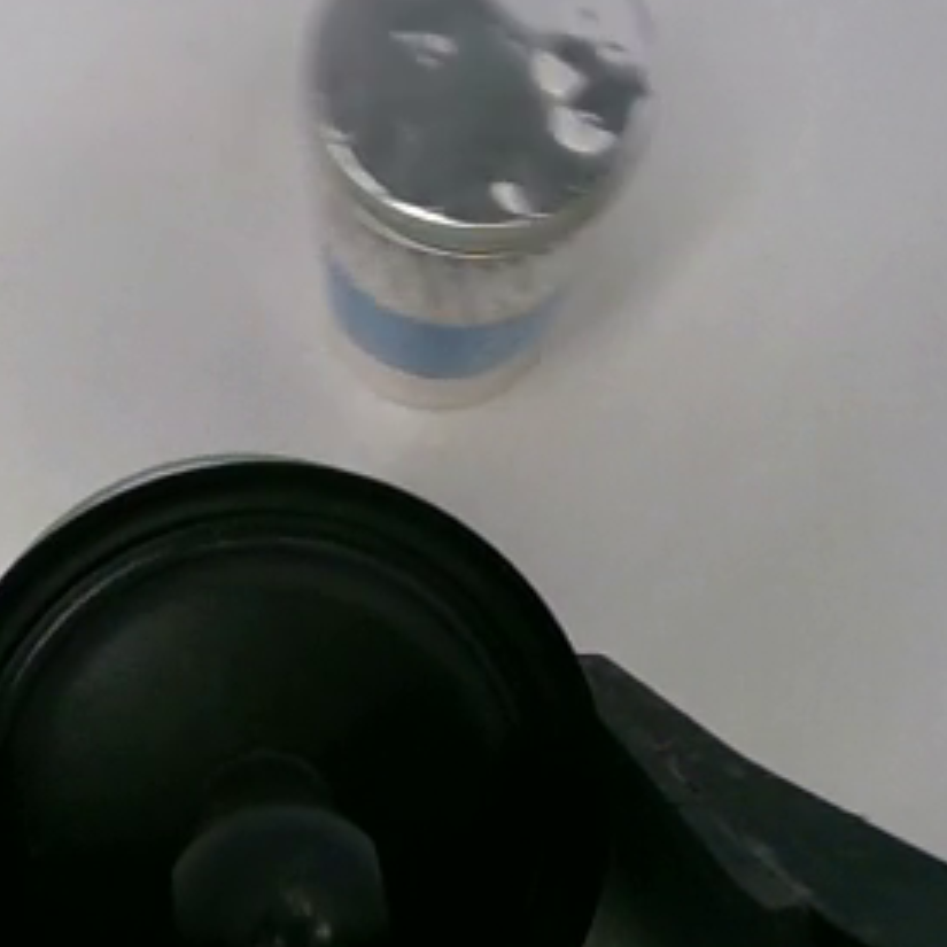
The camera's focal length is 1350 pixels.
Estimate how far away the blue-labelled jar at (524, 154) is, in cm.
21.1
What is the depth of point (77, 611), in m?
0.12
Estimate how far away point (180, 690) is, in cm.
11.5
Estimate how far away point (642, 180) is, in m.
0.35
